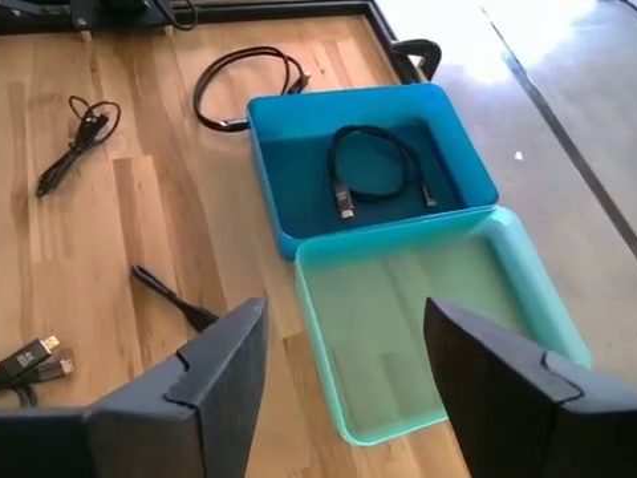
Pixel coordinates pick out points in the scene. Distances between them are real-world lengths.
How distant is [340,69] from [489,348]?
617 millimetres

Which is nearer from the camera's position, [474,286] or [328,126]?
[474,286]

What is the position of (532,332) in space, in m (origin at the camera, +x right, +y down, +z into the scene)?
(0.238, 0.104, 0.478)

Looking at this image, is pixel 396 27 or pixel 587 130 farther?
pixel 587 130

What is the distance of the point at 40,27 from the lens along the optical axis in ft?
1.82

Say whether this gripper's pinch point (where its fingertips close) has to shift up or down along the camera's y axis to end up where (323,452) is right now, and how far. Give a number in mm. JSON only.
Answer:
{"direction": "down", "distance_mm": 178}

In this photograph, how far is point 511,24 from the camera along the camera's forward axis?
230.5 cm

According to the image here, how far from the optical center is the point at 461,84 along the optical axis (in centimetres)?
201.4

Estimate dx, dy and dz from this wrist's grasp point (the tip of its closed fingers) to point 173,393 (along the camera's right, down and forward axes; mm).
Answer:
(-29, 3, -50)

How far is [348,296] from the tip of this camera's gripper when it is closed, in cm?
36.2

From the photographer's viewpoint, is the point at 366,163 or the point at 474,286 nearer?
the point at 474,286

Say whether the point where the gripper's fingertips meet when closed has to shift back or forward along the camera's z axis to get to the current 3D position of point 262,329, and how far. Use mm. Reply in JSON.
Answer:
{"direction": "back", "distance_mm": 18}

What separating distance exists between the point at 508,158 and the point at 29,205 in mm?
1818

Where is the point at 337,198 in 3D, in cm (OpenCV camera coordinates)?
(2.2, -4.7, 49.9)

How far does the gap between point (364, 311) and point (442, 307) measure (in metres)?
0.37

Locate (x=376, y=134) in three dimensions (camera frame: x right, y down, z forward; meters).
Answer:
(0.076, -0.138, 0.571)

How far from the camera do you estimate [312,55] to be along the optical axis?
2.089 ft

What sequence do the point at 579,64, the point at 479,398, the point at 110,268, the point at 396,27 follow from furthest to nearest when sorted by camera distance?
the point at 579,64
the point at 396,27
the point at 110,268
the point at 479,398

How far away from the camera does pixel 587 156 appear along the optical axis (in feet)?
6.38

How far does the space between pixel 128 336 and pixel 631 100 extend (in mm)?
2635

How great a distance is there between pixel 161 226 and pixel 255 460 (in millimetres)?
255

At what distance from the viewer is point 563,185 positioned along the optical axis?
1836 mm

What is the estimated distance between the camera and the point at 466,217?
0.47 meters

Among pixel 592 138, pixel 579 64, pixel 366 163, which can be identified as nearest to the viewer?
pixel 366 163

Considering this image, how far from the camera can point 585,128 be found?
2.03m

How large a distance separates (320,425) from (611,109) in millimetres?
2392

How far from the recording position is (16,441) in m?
0.03
